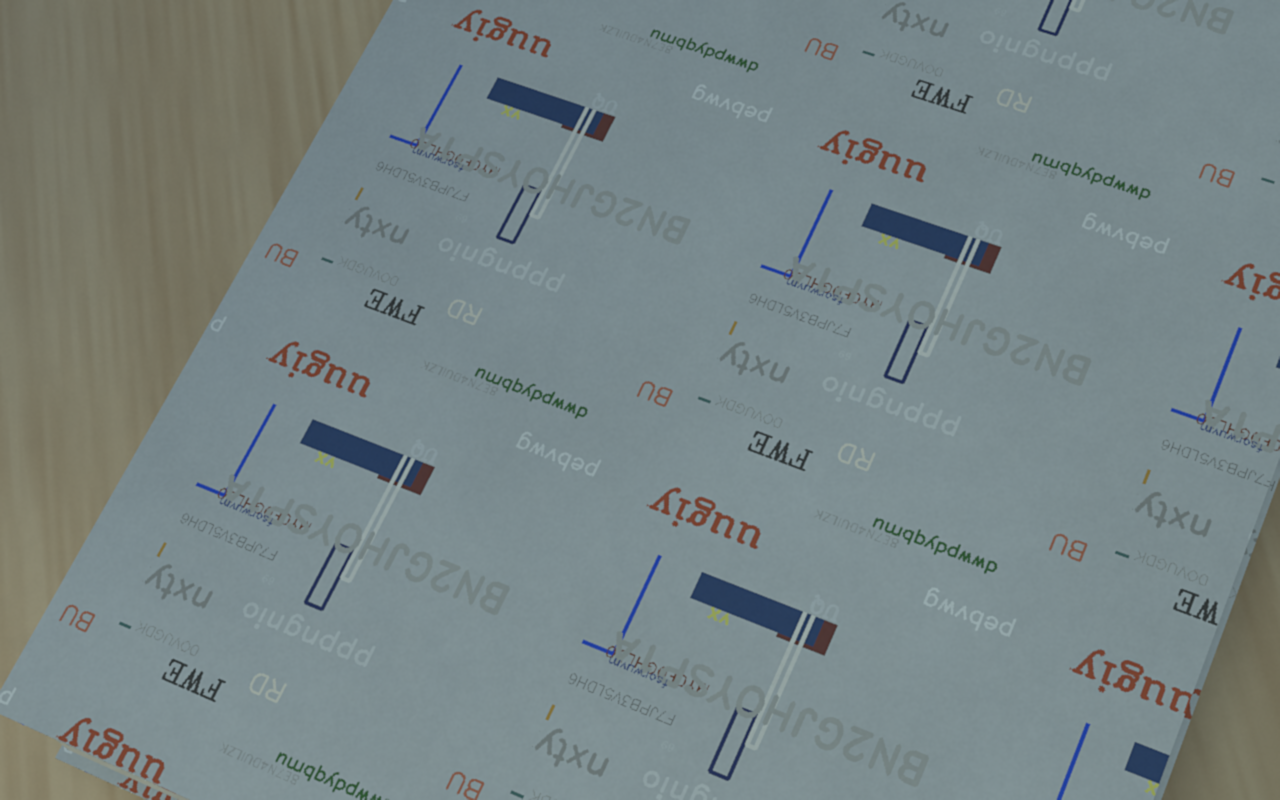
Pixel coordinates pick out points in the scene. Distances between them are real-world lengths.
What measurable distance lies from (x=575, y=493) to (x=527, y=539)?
1.0 cm

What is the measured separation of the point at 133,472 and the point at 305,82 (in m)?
0.095

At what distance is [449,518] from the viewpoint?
339 mm

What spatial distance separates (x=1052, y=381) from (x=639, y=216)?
0.071m

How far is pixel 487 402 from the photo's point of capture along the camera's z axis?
0.346 meters

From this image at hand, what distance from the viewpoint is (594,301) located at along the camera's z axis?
0.351m

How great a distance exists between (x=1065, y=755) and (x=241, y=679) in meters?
0.122

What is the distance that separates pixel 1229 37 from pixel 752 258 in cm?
8.6

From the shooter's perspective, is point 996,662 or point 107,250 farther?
point 107,250

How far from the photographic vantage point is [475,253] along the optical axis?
35.7cm

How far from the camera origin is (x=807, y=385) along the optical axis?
1.119 feet

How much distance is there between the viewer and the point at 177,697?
1.088 feet

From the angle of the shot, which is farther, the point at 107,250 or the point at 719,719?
the point at 107,250

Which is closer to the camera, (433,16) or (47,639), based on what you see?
(47,639)

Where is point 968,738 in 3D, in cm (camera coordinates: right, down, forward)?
(4.7, 4.8, 31.6)

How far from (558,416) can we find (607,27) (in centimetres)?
7.2

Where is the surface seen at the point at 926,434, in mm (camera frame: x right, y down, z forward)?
(44, 5, 336)

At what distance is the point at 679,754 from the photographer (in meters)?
0.320

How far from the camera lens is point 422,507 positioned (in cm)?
34.0

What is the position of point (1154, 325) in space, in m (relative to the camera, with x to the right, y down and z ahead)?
(0.079, -0.011, 0.339)

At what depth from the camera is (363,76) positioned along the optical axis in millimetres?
373
